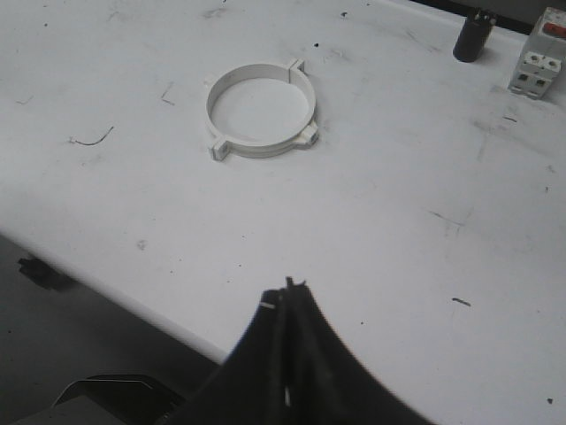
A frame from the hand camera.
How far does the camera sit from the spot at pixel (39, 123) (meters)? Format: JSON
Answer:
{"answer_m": 0.487}
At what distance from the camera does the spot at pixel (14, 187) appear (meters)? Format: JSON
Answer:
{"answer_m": 0.448}
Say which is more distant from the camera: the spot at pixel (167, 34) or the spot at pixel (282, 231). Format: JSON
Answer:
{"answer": "spot at pixel (167, 34)"}
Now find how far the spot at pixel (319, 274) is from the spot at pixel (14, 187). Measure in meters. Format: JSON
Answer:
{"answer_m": 0.321}
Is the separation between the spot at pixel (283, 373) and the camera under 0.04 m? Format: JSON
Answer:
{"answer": false}
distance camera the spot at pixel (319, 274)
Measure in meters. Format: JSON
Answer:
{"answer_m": 0.393}
